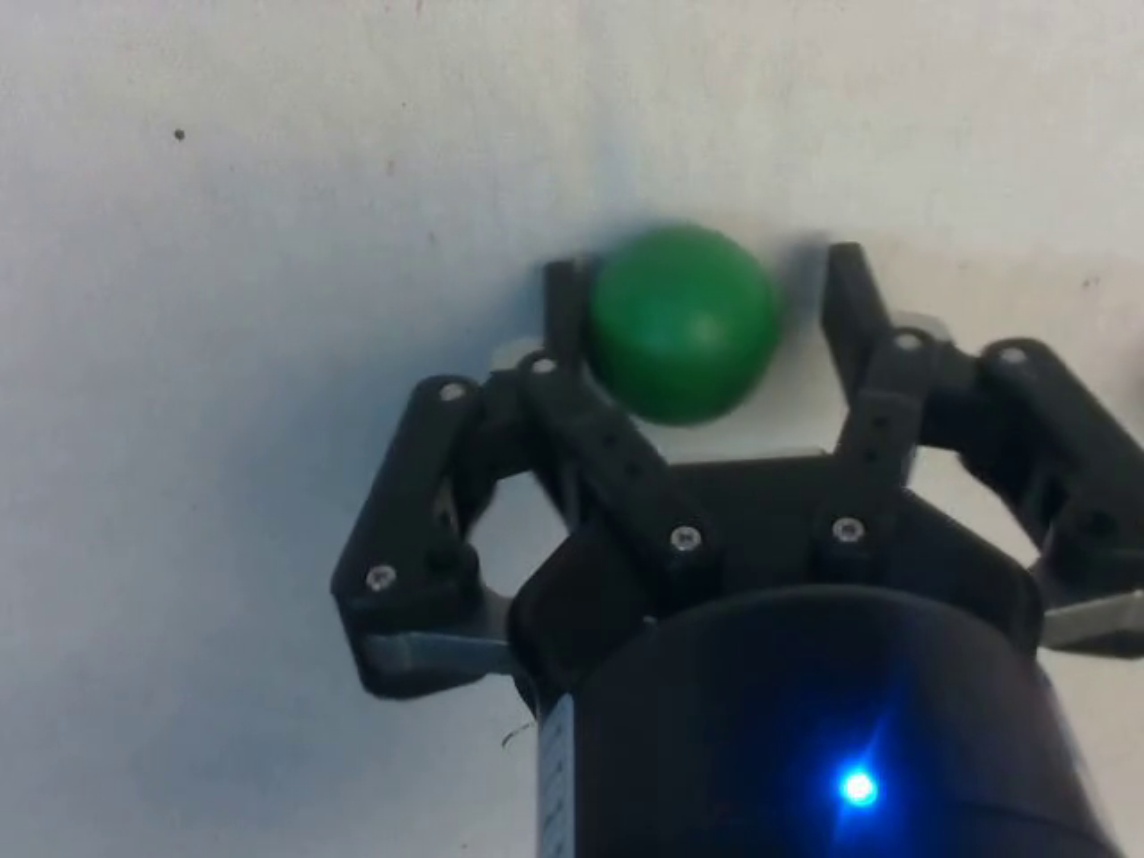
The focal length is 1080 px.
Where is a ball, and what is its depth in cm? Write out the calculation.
Pixel: (685, 322)
Edges: (683, 226), (683, 424)
Span in pixels = 424 - 226 = 198 px
Real span ≈ 4.4 cm
Depth = focal length * real span / span in pixels = 1080 * 4.4 / 198 = 24.0 cm
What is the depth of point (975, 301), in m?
0.270
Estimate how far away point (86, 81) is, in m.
0.220
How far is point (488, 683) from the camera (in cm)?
35.0
